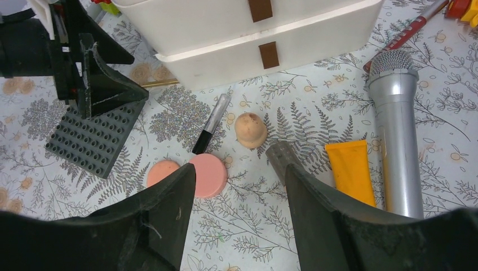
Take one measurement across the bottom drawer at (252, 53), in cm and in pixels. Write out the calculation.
True span ~ 24.7 cm
Endpoints: (173, 74), (374, 22)
Span in pixels = sqrt((374 - 173)**2 + (74 - 22)**2) = 208 px
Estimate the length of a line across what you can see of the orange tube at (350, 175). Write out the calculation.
True span ~ 3.7 cm
Endpoints: (334, 178), (369, 173)
Span in pixels = sqrt((369 - 334)**2 + (178 - 173)**2) = 35 px
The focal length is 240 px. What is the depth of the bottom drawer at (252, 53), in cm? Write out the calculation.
Depth = focal length * true span / span in pixels = 240 * 24.7 / 208 = 28.5 cm
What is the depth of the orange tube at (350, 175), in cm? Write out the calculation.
Depth = focal length * true span / span in pixels = 240 * 3.7 / 35 = 25.4 cm
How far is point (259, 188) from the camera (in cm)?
29.8
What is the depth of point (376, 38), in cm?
32.0
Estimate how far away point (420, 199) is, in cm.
23.3
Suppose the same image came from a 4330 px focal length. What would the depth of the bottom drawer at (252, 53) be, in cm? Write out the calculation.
Depth = focal length * true span / span in pixels = 4330 * 24.7 / 208 = 514.2 cm
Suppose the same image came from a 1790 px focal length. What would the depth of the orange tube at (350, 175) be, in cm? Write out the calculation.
Depth = focal length * true span / span in pixels = 1790 * 3.7 / 35 = 189.2 cm
